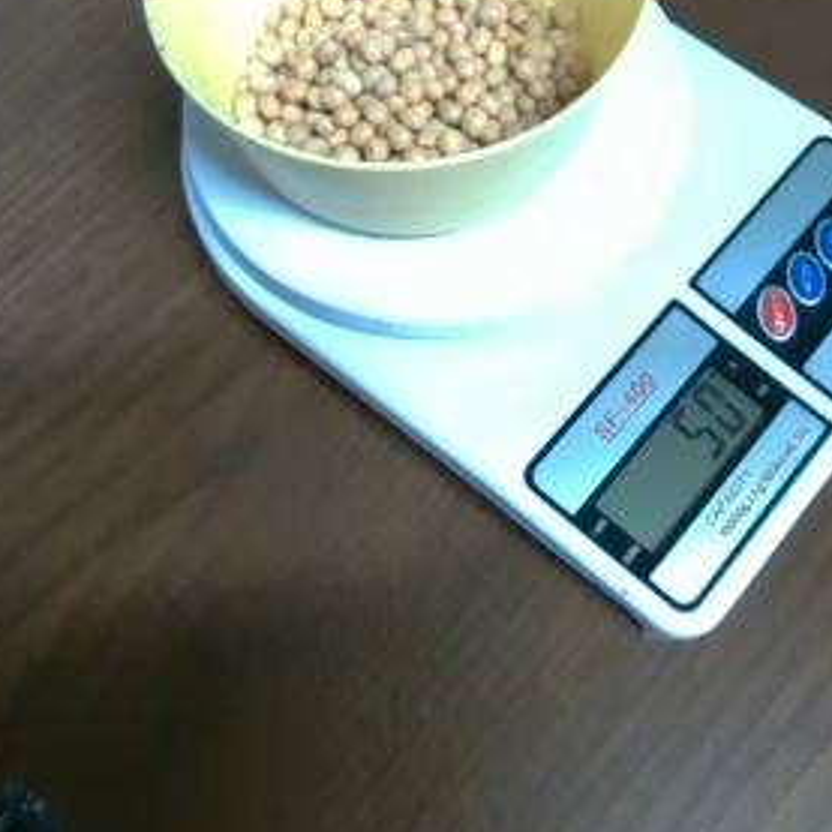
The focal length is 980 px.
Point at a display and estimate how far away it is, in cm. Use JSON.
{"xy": [710, 422], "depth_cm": 25.6}
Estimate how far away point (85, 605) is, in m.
0.256
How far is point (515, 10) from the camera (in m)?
0.269
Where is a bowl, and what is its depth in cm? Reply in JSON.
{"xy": [202, 46], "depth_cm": 23.8}
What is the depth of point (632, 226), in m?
0.260
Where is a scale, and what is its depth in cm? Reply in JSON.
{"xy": [644, 346], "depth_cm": 26.0}
